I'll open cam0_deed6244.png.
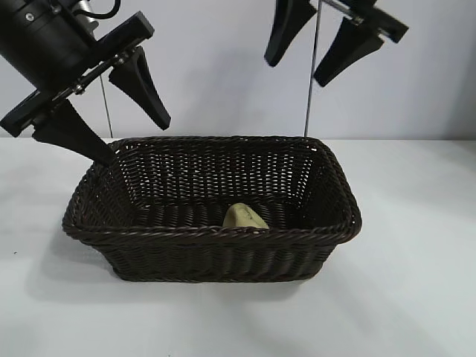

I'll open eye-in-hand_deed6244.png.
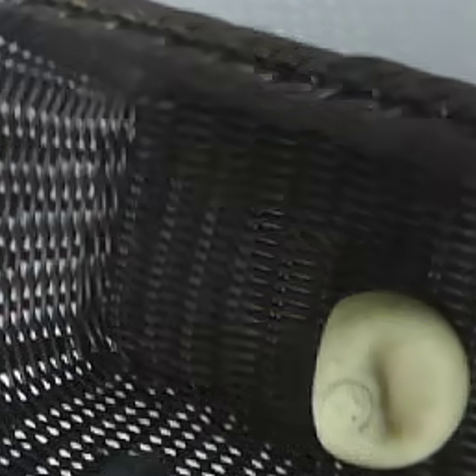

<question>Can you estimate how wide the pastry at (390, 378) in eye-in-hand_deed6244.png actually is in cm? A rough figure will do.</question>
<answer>About 6 cm.</answer>
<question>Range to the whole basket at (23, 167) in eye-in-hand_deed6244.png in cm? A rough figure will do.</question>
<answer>About 35 cm.</answer>
